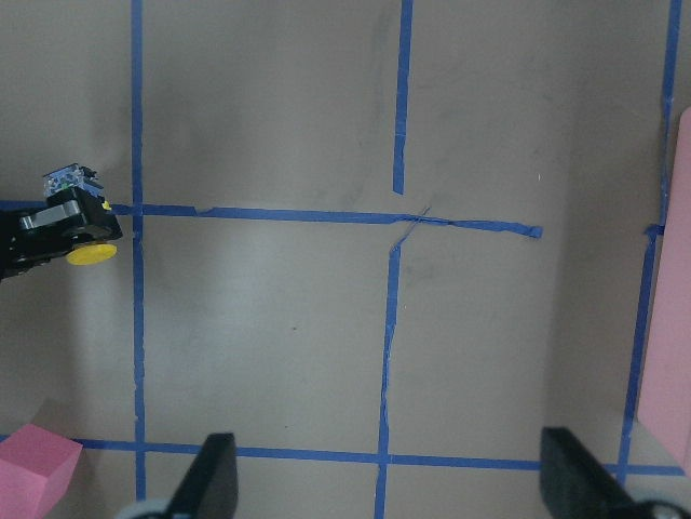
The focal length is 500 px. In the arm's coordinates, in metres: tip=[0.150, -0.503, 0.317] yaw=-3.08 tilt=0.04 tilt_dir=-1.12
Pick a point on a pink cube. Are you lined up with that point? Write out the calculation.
Pink cube: at (39, 458)
Going straight down, the gripper lands at: (368, 300)
Offset right in the picture ≈ -0.310 m
Offset up in the picture ≈ -0.140 m
Picture right, in the arm's axes = (cos(yaw), sin(yaw)) = (cos(-3.08), sin(-3.08)) = (-0.998, -0.062)
Picture up, in the arm's axes = (-sin(yaw), cos(yaw)) = (0.062, -0.998)
Move = offset right × picture right + offset up × picture up = -0.310 × (-0.998, -0.062) + (-0.140) × (0.062, -0.998) = (0.301, 0.159) m
Goal = tip + move = (0.150, -0.503) + (0.301, 0.159) = (0.451, -0.344) m
Length of the move = √(0.301² + 0.159²) = 0.340 m
Lined up (within 0.02 m)? 0.340 ≥ 0.02, so no
